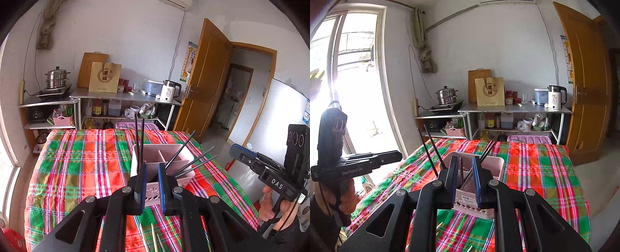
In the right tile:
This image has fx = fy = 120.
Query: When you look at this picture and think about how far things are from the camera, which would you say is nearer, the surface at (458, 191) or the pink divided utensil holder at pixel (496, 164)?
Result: the surface at (458, 191)
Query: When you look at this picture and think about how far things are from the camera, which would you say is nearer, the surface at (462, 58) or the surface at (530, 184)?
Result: the surface at (530, 184)
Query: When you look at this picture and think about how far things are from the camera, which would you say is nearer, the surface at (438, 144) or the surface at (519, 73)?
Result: the surface at (438, 144)
